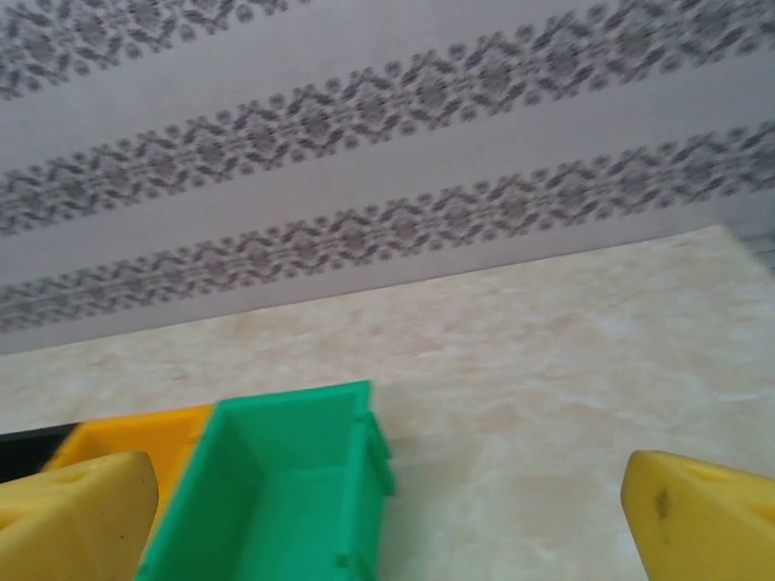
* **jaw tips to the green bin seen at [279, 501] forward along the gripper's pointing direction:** 18.6 cm
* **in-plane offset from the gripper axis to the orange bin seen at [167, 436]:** Left by 16.9 cm, down by 18.3 cm
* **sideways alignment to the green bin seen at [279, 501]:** Left by 8.2 cm
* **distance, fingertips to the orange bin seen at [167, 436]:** 32.7 cm
